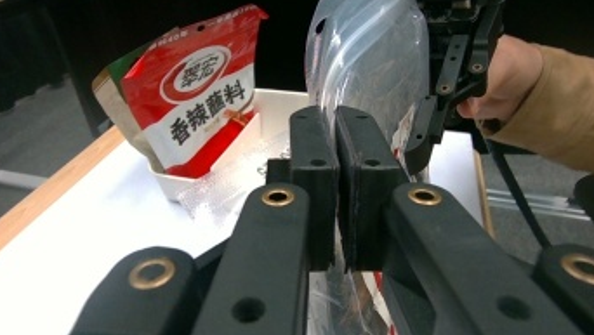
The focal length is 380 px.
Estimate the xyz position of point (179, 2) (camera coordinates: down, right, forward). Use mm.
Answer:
(-485, -344, 1095)

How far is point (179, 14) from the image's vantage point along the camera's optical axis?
1.119m

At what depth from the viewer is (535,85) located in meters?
0.282

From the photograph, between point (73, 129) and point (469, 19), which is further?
point (73, 129)

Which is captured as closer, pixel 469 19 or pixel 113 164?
pixel 469 19

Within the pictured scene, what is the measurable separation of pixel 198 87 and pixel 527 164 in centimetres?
161.3

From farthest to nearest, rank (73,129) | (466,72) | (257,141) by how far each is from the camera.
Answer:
(73,129), (257,141), (466,72)

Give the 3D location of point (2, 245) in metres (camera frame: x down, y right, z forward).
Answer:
(0.089, -0.334, 0.433)

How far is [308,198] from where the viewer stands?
7.7 cm

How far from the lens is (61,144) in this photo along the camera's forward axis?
5.901 ft

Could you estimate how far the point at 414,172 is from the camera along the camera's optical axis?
197mm

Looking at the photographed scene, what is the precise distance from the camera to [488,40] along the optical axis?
21.0 cm

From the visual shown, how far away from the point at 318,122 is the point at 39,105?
2.561 m

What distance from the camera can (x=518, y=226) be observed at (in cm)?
130.8

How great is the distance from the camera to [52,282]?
380mm

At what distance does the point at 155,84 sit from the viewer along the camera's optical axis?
0.356 m

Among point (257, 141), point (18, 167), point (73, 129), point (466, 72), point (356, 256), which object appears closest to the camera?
point (356, 256)

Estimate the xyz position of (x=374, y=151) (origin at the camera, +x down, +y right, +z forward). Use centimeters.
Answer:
(-0.4, 1.8, 8.8)

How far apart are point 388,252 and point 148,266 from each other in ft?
0.163

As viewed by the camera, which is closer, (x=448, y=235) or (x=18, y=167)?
(x=448, y=235)

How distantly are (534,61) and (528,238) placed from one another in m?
1.202

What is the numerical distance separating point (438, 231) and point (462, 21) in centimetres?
19.8

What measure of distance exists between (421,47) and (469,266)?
12.1 cm
